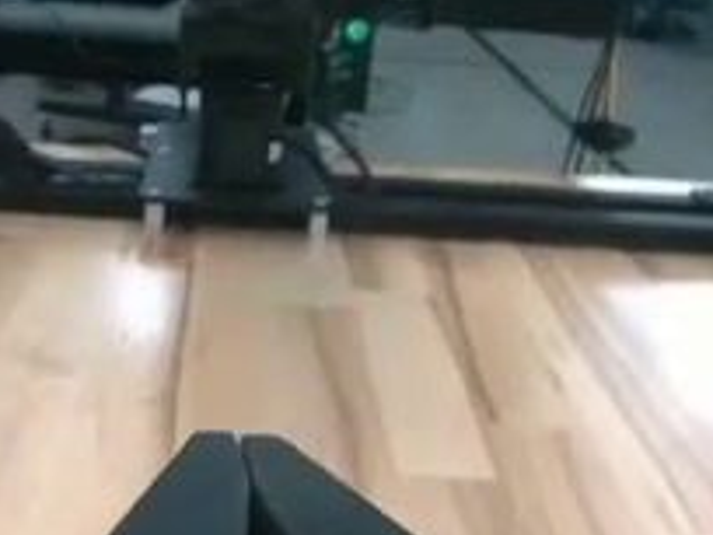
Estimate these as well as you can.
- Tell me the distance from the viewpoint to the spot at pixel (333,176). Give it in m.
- 0.806 metres
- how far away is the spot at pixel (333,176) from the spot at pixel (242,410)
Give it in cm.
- 31.8 centimetres
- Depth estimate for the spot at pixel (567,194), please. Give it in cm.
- 85.9 centimetres
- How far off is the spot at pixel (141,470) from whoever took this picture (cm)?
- 45.7 centimetres
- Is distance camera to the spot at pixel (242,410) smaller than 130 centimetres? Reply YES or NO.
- YES
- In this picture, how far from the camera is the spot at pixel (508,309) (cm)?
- 67.2 centimetres
